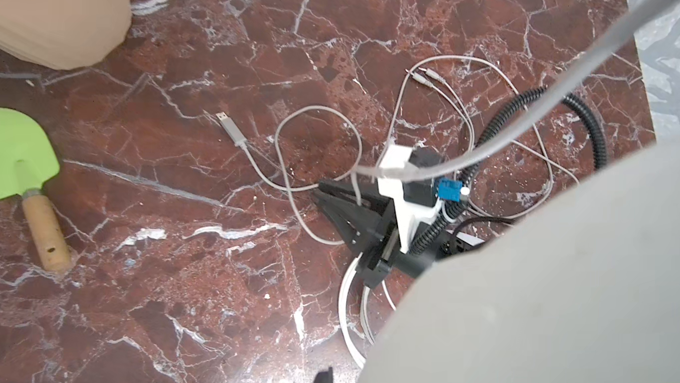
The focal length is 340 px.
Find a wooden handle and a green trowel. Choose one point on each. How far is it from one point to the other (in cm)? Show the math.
Wooden handle: pixel (40, 216), depth ~ 35.8 cm
Green trowel: pixel (10, 153), depth ~ 37.5 cm
Difference across the image ~ 8.1 cm
Depth difference = 37.5 - 35.8 = 1.7 cm
Total distance = sqrt(difference across the image**2 + depth difference**2) = sqrt(8.1**2 + 1.7**2) = 8.3 cm
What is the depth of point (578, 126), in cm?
60.7
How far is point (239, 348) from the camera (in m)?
0.413
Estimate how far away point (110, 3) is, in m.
0.363
